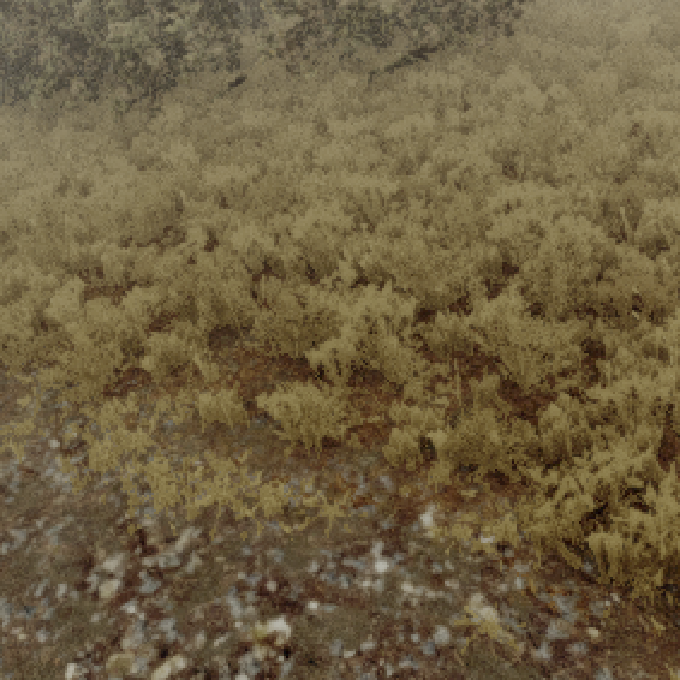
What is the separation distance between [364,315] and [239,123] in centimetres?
524

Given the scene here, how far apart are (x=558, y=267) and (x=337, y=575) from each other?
10.9ft

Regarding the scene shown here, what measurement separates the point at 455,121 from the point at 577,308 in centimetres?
376

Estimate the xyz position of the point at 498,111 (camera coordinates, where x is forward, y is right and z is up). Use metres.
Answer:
(9.64, 1.95, 2.90)

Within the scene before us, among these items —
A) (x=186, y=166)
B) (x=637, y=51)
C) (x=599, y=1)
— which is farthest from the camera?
(x=599, y=1)

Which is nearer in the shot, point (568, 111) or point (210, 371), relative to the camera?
point (210, 371)

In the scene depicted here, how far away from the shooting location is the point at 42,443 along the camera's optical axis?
6490 mm

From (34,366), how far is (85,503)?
1949mm

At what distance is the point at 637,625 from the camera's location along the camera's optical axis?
486cm

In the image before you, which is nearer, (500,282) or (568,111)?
(500,282)

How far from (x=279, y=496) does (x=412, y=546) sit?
0.96 meters

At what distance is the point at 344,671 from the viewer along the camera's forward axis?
189 inches

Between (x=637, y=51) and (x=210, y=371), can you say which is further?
(x=637, y=51)

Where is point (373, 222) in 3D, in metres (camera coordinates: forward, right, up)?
(8.47, 0.34, 1.33)

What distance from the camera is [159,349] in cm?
688

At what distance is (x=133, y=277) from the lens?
778cm

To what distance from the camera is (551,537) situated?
517cm

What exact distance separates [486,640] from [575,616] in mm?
527

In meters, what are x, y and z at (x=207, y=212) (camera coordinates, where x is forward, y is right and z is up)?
(8.79, -1.57, 1.51)

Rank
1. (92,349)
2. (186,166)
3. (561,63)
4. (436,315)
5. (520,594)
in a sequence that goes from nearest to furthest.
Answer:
1. (520,594)
2. (92,349)
3. (436,315)
4. (186,166)
5. (561,63)

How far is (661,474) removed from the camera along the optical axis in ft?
17.7

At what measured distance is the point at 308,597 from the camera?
17.0 feet

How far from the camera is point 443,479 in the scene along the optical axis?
573 centimetres
